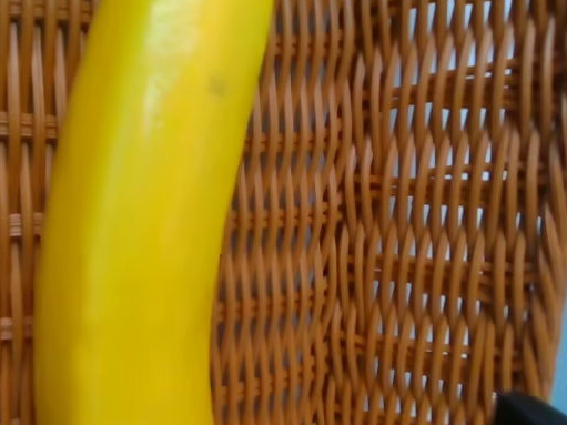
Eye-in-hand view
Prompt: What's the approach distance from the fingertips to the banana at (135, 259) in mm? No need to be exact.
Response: 21 millimetres along the approach axis.

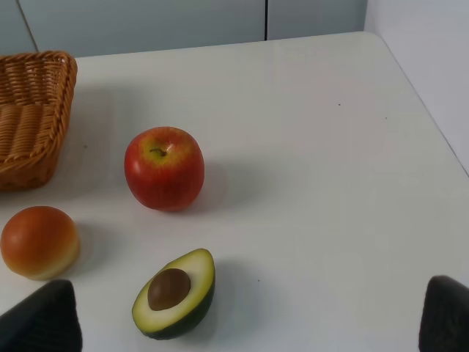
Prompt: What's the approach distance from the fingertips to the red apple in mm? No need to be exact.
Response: 289 millimetres along the approach axis.

